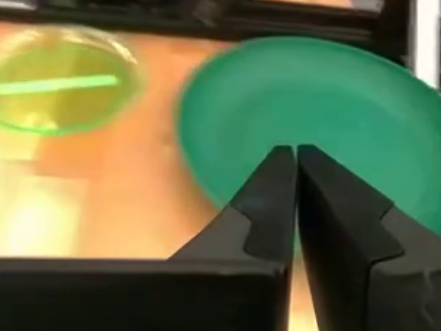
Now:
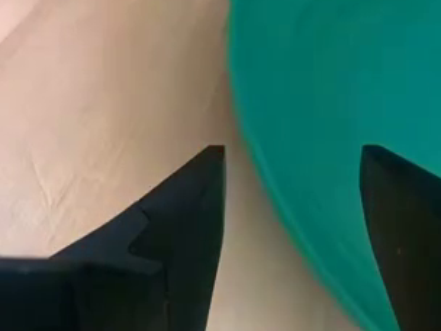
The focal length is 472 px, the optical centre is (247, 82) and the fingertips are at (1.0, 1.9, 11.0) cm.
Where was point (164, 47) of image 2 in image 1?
[158, 187]
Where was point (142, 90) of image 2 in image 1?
[157, 213]
